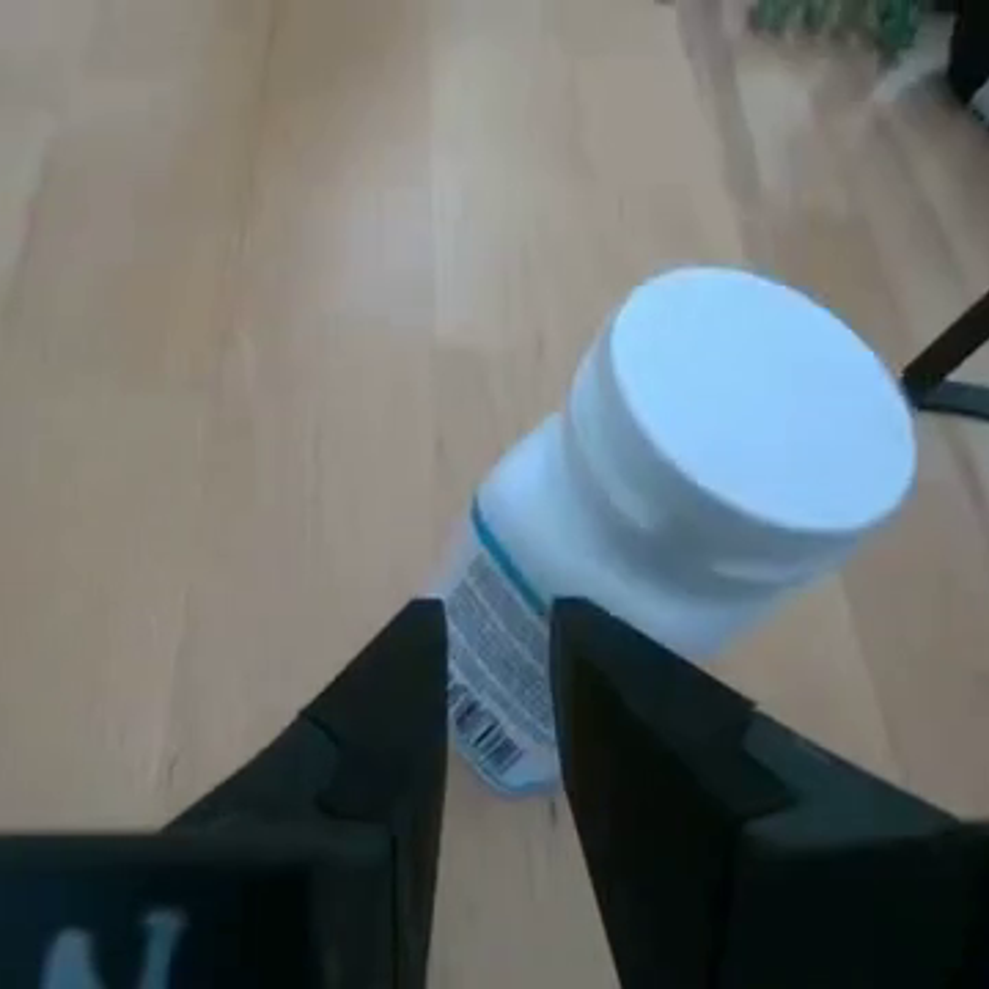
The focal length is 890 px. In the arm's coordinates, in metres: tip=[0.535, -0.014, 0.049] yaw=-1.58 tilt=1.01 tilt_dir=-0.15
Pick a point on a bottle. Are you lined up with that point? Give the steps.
Bottle: pixel (710, 523)
Going straight down, the gripper lands at: (515, 633)
Offset right in the image ≈ 0.014 m
Offset up in the image ≈ 0.003 m
Image right, in the arm's axes = (cos(yaw), sin(yaw)) = (cos(-1.58), sin(-1.58)) = (-0.009, -1.000)
Image up, in the arm's axes = (-sin(yaw), cos(yaw)) = (1.000, -0.009)
Move = offset right × image right + offset up × image up = 0.014 × (-0.009, -1.000) + 0.003 × (1.000, -0.009) = (0.003, -0.014) m
Target = tip + move = (0.535, -0.014) + (0.003, -0.014) = (0.538, -0.028) m
Distance to move = √(0.003² + (-0.014)²) = 0.014 m
Lined up (within 0.02 m)? 0.014 < 0.02, so yes
